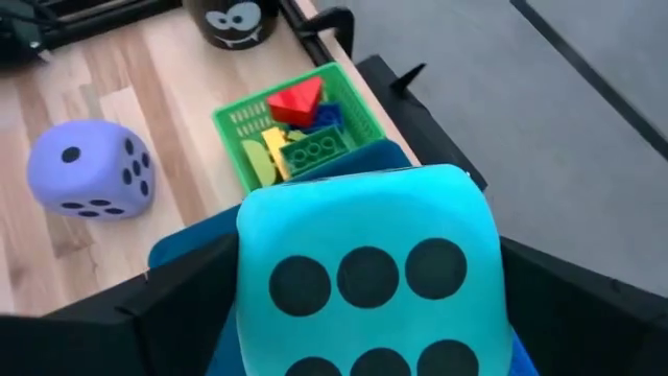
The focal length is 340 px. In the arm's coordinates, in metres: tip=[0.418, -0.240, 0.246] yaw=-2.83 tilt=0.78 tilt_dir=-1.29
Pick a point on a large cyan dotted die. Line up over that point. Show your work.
Large cyan dotted die: at (364, 273)
Going straight down, the gripper lands at: (366, 247)
Gap right in the image: about -0.002 m
Gap up in the image: about -0.011 m
Image right, in the arm's axes = (cos(yaw), sin(yaw)) = (cos(-2.83), sin(-2.83)) = (-0.952, -0.307)
Image up, in the arm's axes = (-sin(yaw), cos(yaw)) = (0.307, -0.952)
Move = gap right * image right + gap up * image up = -0.002 * (-0.952, -0.307) + (-0.011) * (0.307, -0.952) = (-0.001, 0.011) m
Target = tip + move = (0.418, -0.240) + (-0.001, 0.011) = (0.417, -0.229) m
Distance to move = sqrt((-0.001)^2 + 0.011^2) = 0.011 m
Lined up before the move (within 0.02 m)? 0.011 < 0.02, so yes
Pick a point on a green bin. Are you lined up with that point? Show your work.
Green bin: at (303, 124)
Going straight down, the gripper lands at: (366, 247)
Gap right in the image: about -0.039 m
Gap up in the image: about 0.192 m
Image right, in the arm's axes = (cos(yaw), sin(yaw)) = (cos(-2.83), sin(-2.83)) = (-0.952, -0.307)
Image up, in the arm's axes = (-sin(yaw), cos(yaw)) = (0.307, -0.952)
Move = gap right * image right + gap up * image up = -0.039 * (-0.952, -0.307) + 0.192 * (0.307, -0.952) = (0.096, -0.171) m
Target = tip + move = (0.418, -0.240) + (0.096, -0.171) = (0.514, -0.411) m
Distance to move = sqrt(0.096^2 + (-0.171)^2) = 0.196 m
Lined up (within 0.02 m)? 0.196 >= 0.02, so no
